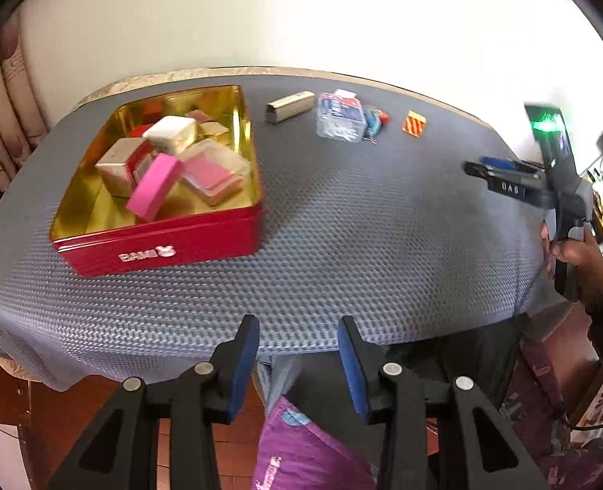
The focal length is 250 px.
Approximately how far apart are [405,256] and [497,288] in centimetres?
13.5

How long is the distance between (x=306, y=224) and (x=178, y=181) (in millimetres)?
136

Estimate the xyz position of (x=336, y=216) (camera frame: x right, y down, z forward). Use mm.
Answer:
(33, -26, 231)

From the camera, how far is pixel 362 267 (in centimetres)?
20.6

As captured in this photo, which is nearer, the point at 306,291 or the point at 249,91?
the point at 306,291

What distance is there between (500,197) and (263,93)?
44.0 cm

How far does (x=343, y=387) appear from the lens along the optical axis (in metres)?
0.182

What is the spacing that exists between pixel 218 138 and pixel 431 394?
0.293m

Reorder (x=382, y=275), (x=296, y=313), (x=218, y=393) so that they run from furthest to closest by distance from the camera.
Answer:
1. (x=382, y=275)
2. (x=296, y=313)
3. (x=218, y=393)

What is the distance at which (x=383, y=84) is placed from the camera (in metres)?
0.486

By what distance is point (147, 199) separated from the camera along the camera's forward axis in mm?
181

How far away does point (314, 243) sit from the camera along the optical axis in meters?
0.211

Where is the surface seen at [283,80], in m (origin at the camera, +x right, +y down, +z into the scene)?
(-0.032, -0.315, 0.400)

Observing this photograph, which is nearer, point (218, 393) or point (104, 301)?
point (218, 393)

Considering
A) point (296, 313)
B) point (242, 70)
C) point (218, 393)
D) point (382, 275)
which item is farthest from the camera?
point (242, 70)

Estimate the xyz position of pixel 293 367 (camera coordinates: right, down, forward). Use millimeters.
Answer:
(-6, 107, 199)

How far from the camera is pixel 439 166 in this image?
31.7 cm

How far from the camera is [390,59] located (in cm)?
47.0

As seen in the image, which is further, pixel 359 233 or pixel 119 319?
pixel 359 233

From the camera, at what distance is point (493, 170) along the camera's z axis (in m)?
0.207

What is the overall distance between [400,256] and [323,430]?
0.556 feet

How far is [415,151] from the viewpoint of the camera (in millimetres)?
325

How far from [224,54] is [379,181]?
488mm
